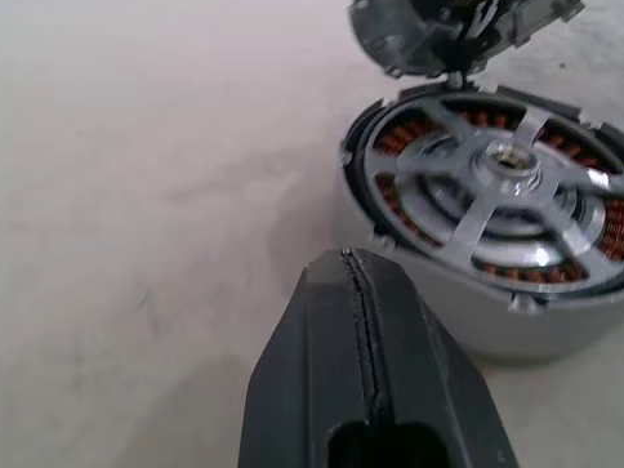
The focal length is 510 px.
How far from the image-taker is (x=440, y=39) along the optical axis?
14.6 cm

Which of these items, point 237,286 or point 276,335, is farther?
point 237,286

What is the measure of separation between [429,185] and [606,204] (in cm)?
4.8

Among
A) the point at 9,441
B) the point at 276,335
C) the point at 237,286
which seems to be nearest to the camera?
the point at 276,335

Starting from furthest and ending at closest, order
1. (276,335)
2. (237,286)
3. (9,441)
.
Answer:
(237,286)
(9,441)
(276,335)

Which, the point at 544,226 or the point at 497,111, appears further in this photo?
the point at 497,111

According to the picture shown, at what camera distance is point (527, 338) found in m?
0.120

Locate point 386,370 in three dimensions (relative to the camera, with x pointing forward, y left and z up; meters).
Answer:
(0.063, -0.009, -0.017)

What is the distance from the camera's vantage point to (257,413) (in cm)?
6.3

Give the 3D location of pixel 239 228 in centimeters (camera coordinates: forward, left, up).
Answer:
(16.3, 2.3, 0.1)

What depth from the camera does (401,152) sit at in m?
0.143

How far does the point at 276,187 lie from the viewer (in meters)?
0.174

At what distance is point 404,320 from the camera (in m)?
0.071

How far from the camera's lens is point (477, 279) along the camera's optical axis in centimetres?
11.5

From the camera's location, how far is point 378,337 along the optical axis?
6.7 centimetres

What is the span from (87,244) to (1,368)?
0.145ft

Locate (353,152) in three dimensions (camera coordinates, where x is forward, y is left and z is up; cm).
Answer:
(14.3, -1.2, 2.3)

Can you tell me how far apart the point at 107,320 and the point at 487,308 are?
9.9cm

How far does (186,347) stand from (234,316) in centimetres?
1.5

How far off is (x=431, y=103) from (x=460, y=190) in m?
0.037

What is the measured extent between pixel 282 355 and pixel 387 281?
21 mm

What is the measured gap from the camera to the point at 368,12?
13.4 centimetres

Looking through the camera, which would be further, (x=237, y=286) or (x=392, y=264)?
(x=237, y=286)
